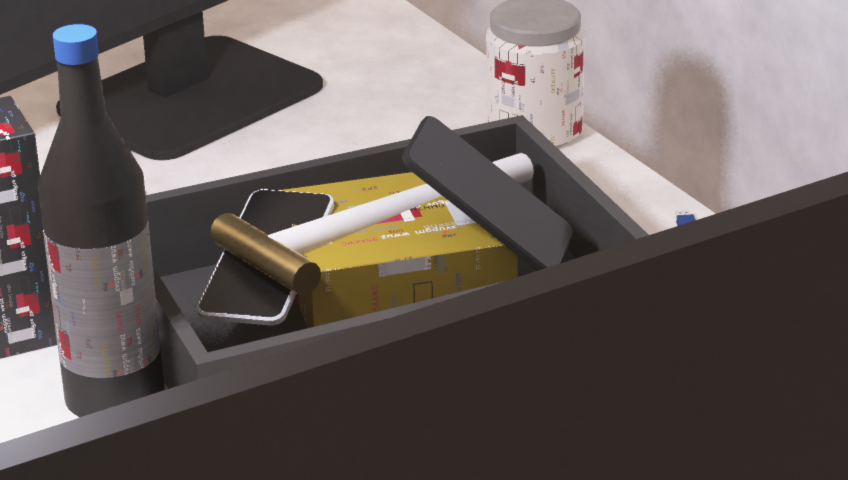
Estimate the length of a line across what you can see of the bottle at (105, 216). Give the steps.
Real size ≈ 7.4 cm
Edges: (43, 224), (146, 212)
Apparent size = √((146 − 43)² + (224 − 212)²) = 104 px
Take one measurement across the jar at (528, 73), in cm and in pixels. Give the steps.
Real size ≈ 8.8 cm
Edges: (486, 73), (583, 73)
Apparent size = 583 − 486 = 97 px
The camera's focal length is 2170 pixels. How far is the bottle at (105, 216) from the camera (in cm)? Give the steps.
Depth = focal length × real size / apparent size = 2170 × 7.4 / 104 = 154.4 cm
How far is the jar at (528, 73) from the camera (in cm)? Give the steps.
Depth = focal length × real size / apparent size = 2170 × 8.8 / 97 = 196.9 cm
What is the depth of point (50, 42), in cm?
193.8
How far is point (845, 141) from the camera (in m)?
2.021
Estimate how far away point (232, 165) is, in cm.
197.8
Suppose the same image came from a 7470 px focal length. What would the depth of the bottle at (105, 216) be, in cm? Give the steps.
Depth = focal length × real size / apparent size = 7470 × 7.4 / 104 = 531.5 cm
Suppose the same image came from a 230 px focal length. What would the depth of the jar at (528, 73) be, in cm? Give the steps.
Depth = focal length × real size / apparent size = 230 × 8.8 / 97 = 20.9 cm
